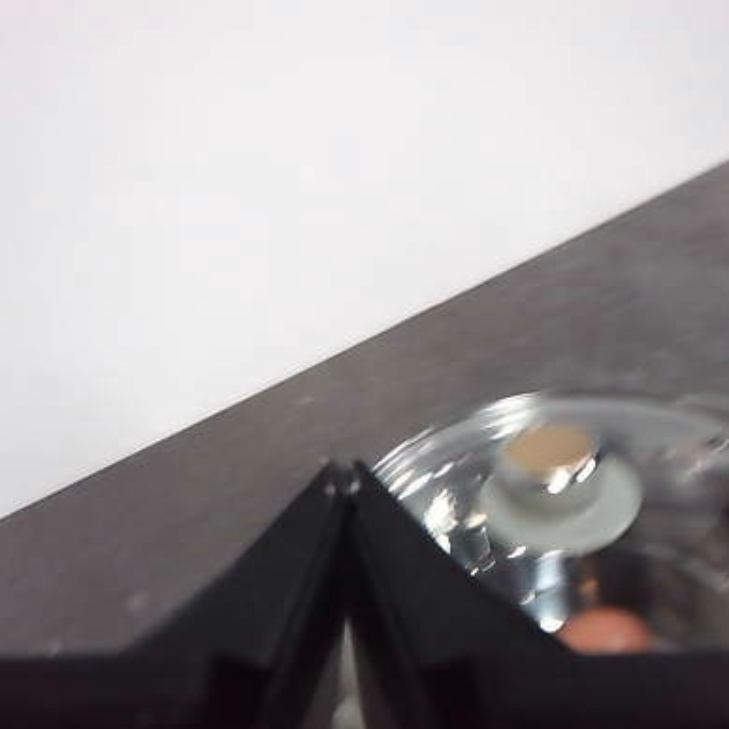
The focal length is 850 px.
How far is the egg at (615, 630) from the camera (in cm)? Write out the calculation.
True size ~ 4.6 cm
Endpoints: (560, 630), (648, 630)
Size in the image = 648 - 560 = 88 px
Depth = focal length * true size / size in the image = 850 * 4.6 / 88 = 44.4 cm
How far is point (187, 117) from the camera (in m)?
0.732
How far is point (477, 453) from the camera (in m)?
0.482
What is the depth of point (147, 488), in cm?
74.8
